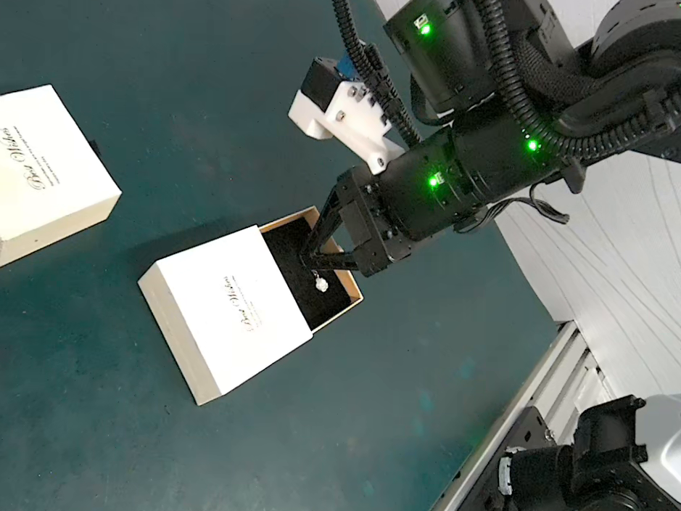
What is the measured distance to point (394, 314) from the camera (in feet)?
1.58

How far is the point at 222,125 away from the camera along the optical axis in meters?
0.43

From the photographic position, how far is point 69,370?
10.73 inches

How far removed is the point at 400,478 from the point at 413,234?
0.672ft

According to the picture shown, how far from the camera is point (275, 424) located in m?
0.35

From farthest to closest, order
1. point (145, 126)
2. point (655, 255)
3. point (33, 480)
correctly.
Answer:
point (655, 255)
point (145, 126)
point (33, 480)

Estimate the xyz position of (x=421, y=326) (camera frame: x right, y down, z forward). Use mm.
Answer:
(79, 69, 501)

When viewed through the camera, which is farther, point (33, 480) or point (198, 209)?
point (198, 209)

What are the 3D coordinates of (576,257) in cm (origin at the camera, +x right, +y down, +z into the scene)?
(31.4, 0.6, 69.4)

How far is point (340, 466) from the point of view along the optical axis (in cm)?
37.3

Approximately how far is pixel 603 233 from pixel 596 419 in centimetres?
29.8

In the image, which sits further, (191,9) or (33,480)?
(191,9)

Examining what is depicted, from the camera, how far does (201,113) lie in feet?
1.37

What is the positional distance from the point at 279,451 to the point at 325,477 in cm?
4.4

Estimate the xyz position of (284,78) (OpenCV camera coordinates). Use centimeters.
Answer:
(-6.0, -16.7, 50.9)

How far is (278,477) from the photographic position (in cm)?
33.4

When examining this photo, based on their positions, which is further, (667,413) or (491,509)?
(491,509)

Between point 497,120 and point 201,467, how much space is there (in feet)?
0.86

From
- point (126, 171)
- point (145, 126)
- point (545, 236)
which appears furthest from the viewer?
point (545, 236)

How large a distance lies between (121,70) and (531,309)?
0.54 m

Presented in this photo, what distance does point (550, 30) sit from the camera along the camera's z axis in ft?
0.84

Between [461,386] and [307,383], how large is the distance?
197 millimetres

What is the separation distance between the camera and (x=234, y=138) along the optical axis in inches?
17.03
